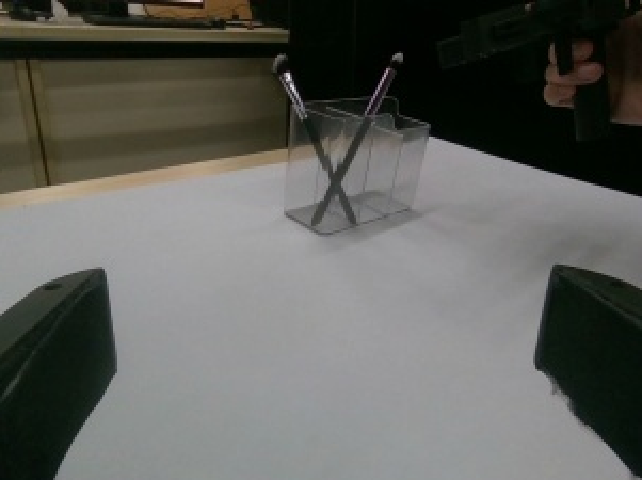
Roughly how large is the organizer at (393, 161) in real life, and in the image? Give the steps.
Physical size ≈ 12.5 cm
Opposite edges: (351, 227), (360, 99)
Size in pixels = sqrt((360 - 351)^2 + (227 - 99)^2) = 128 px
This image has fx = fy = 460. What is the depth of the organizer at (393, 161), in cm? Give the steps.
Depth = focal length * physical size / size in pixels = 460 * 12.5 / 128 = 44.9 cm
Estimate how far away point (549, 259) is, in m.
0.393
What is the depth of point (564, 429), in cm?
22.8
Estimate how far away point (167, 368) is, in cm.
24.7
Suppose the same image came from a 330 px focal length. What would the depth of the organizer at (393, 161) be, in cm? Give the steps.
Depth = focal length * physical size / size in pixels = 330 * 12.5 / 128 = 32.2 cm
